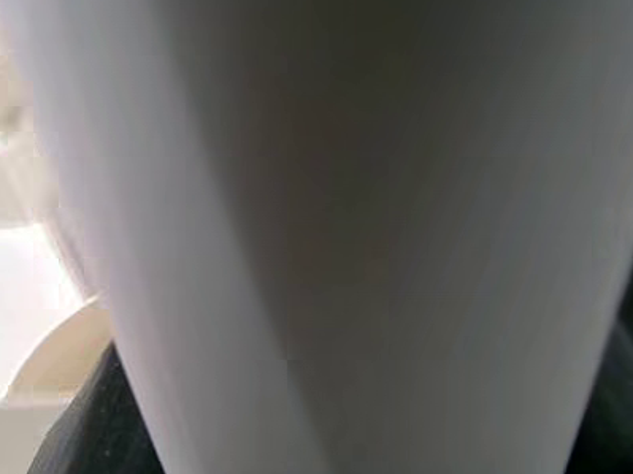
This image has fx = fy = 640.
Operator: depth from camera for pixel 202,179
Give it in mm. Tell me briefly.
Robot: Its depth is about 52 mm.
Operator: Estimate the distance from the camera to pixel 91,406. Give it in mm. Tell me briefly.
Robot: Roughly 63 mm.
Operator: Estimate the distance from the camera to pixel 419,27. Give it in mm. Tell me briefly.
Robot: It's 45 mm away.
Operator: Camera-to-pixel 379,78 range? Give it in mm. Tell me briefly.
Robot: About 46 mm from the camera.
Operator: Depth to pixel 256,86, please. Give it in mm. Tell me briefly.
Robot: The depth is 47 mm.
Operator: Say the depth of pixel 110,462. Give it in mm. Tell me briefly.
Robot: Estimated at 58 mm.
Operator: Depth estimate for pixel 414,159, please. Give it in mm. Tell me briefly.
Robot: Around 49 mm.
Operator: What's the length of the vector from pixel 110,462 to pixel 419,27? Give it in mm. Tell me briefly.
Robot: That's roughly 46 mm.
